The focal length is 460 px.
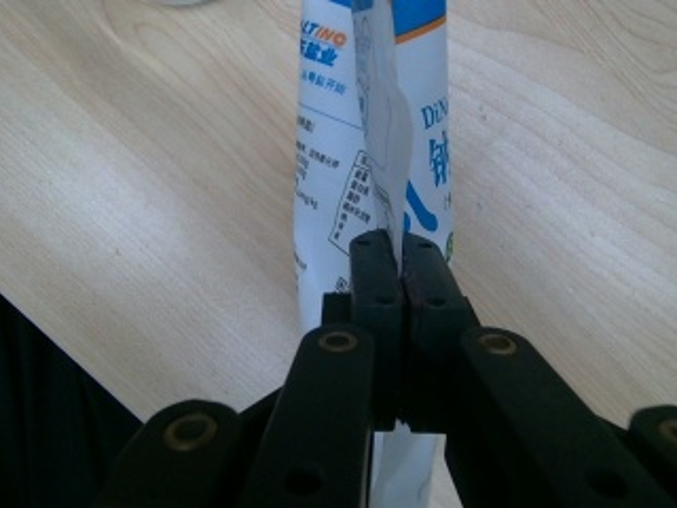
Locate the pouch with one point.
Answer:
[371, 128]

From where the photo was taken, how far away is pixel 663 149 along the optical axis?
209 mm

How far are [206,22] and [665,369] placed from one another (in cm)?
27.0

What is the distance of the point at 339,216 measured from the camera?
0.124 m

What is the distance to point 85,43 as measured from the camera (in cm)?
22.0

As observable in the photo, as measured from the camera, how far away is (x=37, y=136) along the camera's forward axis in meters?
0.221

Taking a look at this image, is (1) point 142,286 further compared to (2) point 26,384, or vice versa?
(2) point 26,384

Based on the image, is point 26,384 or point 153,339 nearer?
point 153,339

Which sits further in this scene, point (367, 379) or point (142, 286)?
point (142, 286)

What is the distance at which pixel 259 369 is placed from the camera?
0.709 ft

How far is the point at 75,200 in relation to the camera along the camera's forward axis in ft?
0.722

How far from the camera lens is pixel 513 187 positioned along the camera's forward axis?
0.212 meters

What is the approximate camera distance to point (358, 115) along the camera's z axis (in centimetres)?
11.3

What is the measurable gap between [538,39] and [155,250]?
205 mm

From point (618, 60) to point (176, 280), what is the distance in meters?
0.231

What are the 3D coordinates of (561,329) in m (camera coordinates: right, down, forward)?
(0.104, 0.035, 0.210)

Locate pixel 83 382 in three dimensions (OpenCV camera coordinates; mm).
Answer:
(-155, 78, 284)
